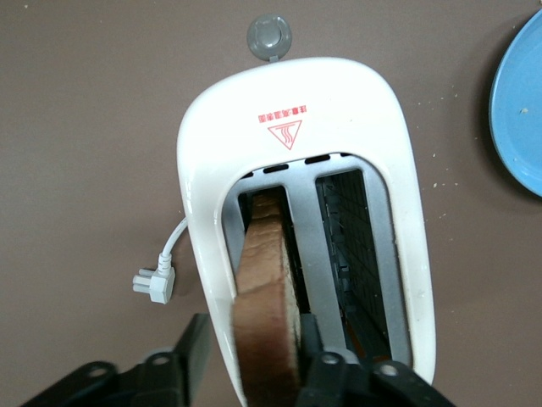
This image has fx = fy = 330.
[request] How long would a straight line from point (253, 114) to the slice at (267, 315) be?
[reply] 9.3 centimetres
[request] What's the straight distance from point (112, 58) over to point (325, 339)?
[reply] 30.4 centimetres
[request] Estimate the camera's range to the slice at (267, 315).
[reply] 11.9 centimetres
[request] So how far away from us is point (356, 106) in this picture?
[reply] 16.2 centimetres
